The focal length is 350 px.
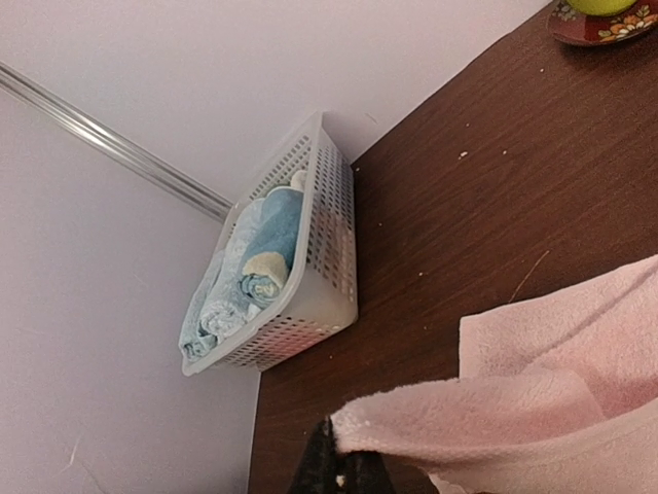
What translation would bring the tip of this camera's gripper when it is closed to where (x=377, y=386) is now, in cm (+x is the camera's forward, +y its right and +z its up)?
(19.2, 3.3, -5.9)

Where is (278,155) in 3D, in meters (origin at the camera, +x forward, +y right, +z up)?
(0.545, -0.098, 0.165)

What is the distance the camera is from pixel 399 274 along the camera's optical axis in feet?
1.105

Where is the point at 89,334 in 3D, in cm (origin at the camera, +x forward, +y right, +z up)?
(36.3, -32.1, -10.0)

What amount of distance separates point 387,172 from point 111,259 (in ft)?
1.365

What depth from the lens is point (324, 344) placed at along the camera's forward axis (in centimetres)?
37.6

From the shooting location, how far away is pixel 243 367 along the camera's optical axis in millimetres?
408

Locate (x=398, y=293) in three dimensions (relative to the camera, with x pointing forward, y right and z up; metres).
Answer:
(0.324, 0.057, -0.035)

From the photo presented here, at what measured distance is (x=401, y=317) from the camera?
1.007 feet

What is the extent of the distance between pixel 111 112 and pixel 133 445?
524mm

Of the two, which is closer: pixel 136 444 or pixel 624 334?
pixel 624 334

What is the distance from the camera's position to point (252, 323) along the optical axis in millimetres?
288

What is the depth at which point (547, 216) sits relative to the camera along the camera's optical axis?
0.231 meters

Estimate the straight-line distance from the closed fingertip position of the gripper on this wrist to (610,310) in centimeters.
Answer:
17.3

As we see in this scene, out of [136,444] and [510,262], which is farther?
[136,444]

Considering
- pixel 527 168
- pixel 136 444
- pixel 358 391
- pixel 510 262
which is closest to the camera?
pixel 510 262

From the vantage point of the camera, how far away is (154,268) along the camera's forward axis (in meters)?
0.484

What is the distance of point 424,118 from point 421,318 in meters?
0.298

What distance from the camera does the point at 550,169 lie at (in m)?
0.245

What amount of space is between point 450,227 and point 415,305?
79mm

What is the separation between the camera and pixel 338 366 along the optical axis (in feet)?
1.113

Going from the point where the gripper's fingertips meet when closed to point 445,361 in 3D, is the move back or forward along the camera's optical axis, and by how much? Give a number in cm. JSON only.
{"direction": "forward", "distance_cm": 15.3}

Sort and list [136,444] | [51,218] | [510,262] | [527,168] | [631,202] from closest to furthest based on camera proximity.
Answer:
[631,202]
[510,262]
[527,168]
[136,444]
[51,218]

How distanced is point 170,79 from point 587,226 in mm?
564

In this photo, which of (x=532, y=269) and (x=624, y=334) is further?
(x=532, y=269)

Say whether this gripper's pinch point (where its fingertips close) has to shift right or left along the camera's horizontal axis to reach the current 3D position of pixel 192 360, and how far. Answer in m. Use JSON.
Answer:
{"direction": "left", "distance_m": 0.179}

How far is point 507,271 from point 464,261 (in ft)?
0.147
